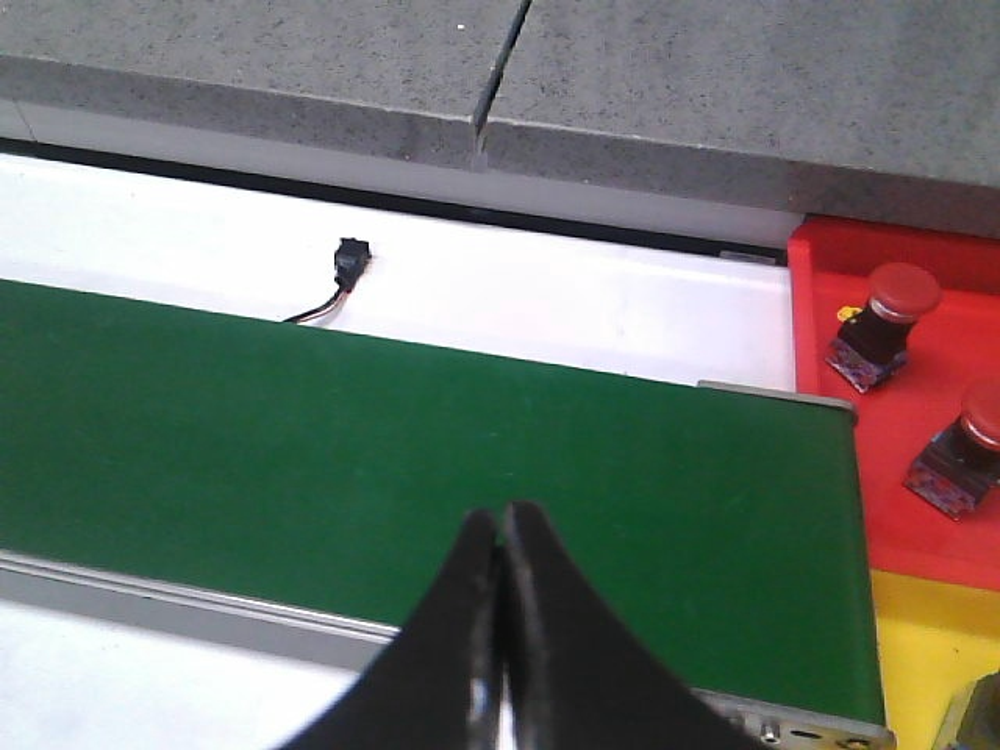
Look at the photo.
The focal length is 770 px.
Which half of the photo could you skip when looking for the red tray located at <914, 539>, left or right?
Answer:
Left
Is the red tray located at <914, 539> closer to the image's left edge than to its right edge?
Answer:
No
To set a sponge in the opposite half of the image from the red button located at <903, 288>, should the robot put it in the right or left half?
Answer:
Left
